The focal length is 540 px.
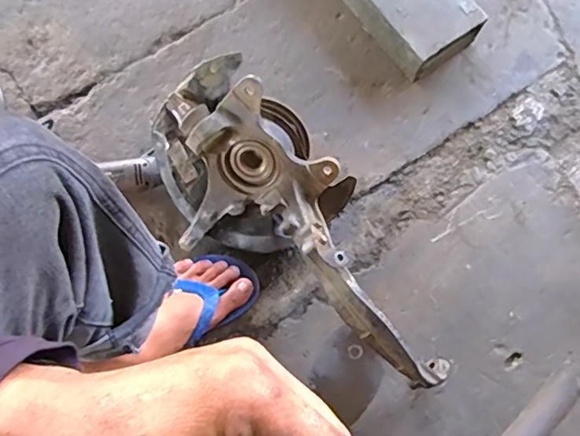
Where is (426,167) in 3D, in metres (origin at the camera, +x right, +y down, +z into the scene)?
(0.206, -0.076, 0.815)

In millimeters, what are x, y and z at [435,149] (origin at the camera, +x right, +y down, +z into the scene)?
(221, -105, 823)

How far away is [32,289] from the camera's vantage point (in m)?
0.314

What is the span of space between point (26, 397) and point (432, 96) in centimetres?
75.7

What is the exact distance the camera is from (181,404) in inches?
7.35

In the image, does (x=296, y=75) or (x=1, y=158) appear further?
(x=296, y=75)

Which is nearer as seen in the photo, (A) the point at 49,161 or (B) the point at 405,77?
(A) the point at 49,161

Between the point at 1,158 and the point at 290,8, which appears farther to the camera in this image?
the point at 290,8

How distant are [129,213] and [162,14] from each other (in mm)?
556

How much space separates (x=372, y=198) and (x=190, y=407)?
643 mm

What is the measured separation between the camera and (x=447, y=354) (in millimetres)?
735

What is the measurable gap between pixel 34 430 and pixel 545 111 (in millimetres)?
846

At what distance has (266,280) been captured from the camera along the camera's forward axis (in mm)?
772

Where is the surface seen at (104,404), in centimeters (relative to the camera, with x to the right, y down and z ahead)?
(-6.7, 6.7, 19.4)

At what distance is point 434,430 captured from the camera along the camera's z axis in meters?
0.716

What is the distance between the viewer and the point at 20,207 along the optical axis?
29.1cm

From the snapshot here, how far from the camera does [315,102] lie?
0.836m

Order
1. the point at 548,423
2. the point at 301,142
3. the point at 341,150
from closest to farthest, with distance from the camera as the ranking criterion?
the point at 548,423, the point at 301,142, the point at 341,150

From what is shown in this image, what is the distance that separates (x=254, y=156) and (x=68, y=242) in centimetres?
42.1

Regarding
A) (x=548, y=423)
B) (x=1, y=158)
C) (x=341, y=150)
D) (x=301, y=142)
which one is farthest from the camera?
(x=341, y=150)

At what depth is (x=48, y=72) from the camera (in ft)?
2.797

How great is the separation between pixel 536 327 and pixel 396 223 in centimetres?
23.8

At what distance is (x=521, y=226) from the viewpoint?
78.2 centimetres
